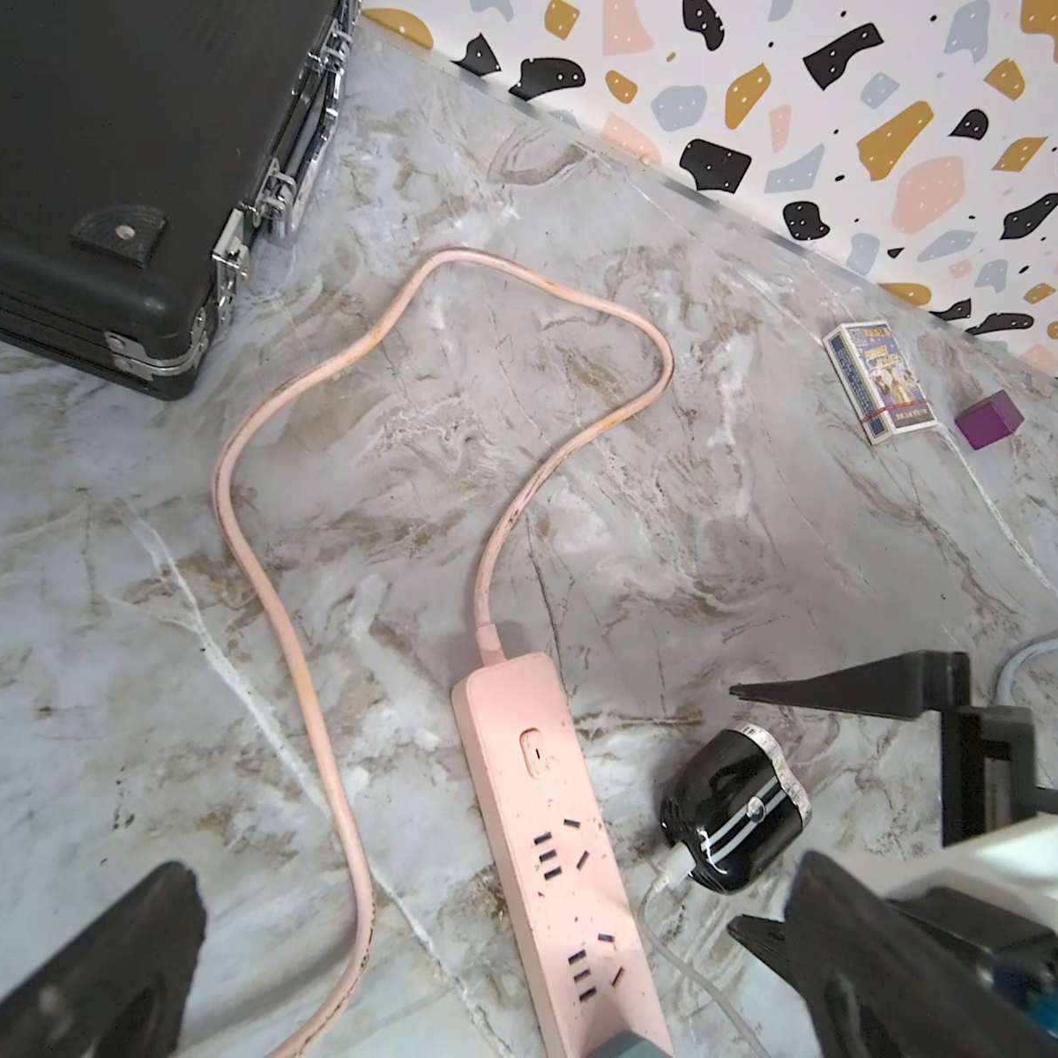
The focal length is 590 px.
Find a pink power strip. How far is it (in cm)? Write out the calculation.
Pixel: (565, 894)
Edges: (501, 883), (612, 850)
Span in the image = sqrt((612 - 501)**2 + (883 - 850)**2) = 116 px
Physical span ~ 4.7 cm
Depth = focal length * physical span / span in the image = 590 * 4.7 / 116 = 23.9 cm
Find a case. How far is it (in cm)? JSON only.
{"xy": [36, 167], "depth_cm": 20.9}
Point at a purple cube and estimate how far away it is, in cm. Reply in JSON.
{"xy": [988, 420], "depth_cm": 47.7}
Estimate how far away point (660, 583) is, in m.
0.33
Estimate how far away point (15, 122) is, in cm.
21.1
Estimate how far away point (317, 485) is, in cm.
27.6
